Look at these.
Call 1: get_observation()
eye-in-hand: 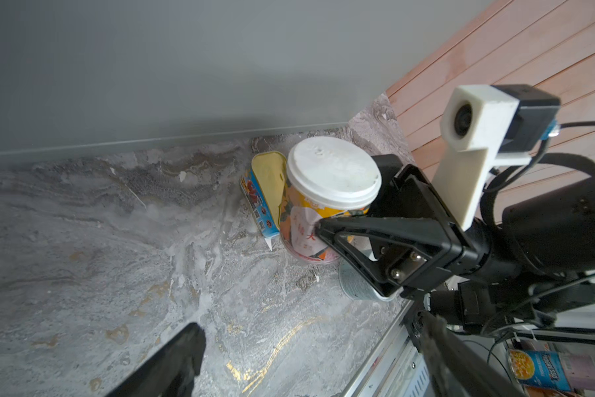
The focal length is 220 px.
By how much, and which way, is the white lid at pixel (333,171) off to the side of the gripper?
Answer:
Probably 1.6 cm right.
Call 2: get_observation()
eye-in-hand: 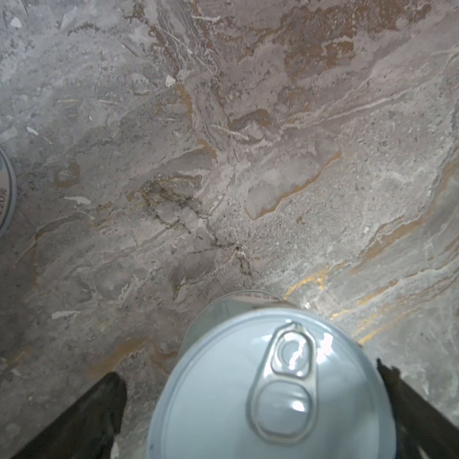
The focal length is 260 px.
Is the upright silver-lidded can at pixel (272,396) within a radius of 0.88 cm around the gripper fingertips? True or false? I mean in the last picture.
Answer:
False.
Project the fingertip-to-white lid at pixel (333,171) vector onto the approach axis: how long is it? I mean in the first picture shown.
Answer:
That'd be 7.6 cm.
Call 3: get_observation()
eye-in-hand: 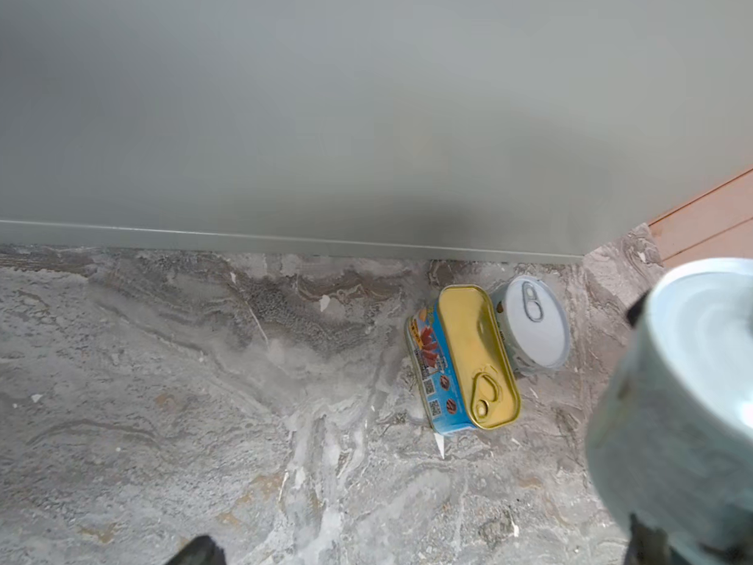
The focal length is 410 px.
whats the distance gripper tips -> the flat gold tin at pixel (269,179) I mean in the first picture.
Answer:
I estimate 20.9 cm.
